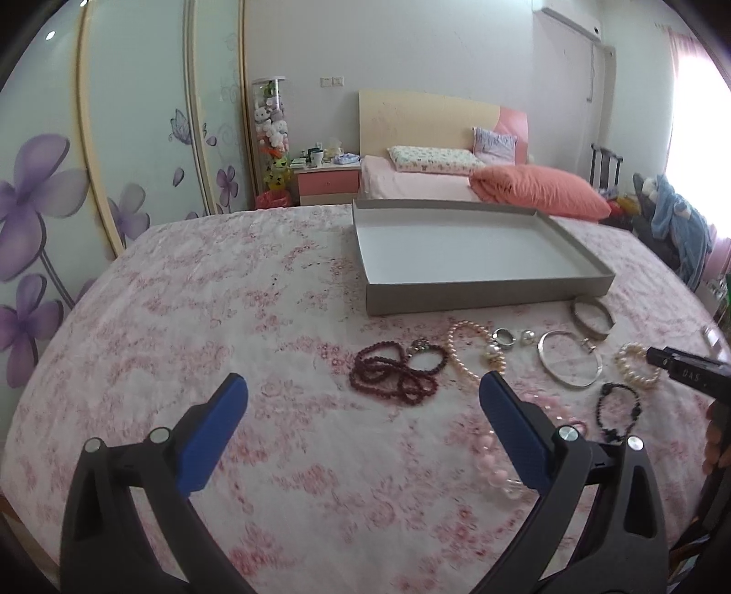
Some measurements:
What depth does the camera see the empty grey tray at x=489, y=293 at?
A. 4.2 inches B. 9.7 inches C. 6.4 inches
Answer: B.
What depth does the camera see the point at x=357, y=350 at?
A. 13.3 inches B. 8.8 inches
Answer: B.
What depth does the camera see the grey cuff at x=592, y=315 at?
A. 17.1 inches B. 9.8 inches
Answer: B.
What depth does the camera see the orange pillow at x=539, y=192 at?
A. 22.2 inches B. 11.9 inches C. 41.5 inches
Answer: C.
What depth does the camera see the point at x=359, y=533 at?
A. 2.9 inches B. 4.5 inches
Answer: B.
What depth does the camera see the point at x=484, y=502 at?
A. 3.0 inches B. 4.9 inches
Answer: B.
